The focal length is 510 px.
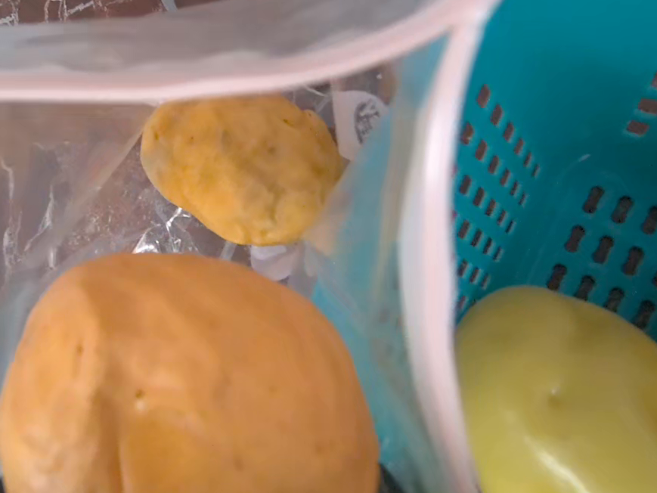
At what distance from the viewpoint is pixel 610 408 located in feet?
0.562

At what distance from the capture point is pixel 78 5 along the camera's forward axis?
0.321 metres

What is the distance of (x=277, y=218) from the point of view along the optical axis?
0.202 meters

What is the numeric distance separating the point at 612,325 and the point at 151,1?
11.09 inches

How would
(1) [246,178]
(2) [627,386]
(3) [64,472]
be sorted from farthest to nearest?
(1) [246,178]
(2) [627,386]
(3) [64,472]

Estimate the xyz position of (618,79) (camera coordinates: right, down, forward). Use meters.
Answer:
(0.086, -0.050, 0.183)

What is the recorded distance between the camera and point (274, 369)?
0.075 metres

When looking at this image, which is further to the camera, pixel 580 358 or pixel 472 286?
pixel 472 286

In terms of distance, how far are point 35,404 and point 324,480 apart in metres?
0.041

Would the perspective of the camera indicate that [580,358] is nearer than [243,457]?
No

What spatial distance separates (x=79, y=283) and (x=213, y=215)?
0.135 metres

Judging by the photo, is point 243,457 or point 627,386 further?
point 627,386

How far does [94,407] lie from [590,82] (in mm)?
178

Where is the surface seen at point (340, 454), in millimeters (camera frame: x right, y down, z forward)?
(1, 27, 78)

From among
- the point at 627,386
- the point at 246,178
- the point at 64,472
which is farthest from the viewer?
the point at 246,178

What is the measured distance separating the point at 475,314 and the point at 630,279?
0.203 feet

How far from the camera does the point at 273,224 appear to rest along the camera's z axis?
0.666 feet

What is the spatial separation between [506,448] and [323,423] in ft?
0.391

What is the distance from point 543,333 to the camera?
0.591 feet

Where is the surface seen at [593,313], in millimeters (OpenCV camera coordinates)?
(77, 17, 186)

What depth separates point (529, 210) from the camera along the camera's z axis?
0.724 ft

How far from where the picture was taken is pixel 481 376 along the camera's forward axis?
0.185 metres

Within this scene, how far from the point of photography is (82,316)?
0.069 metres
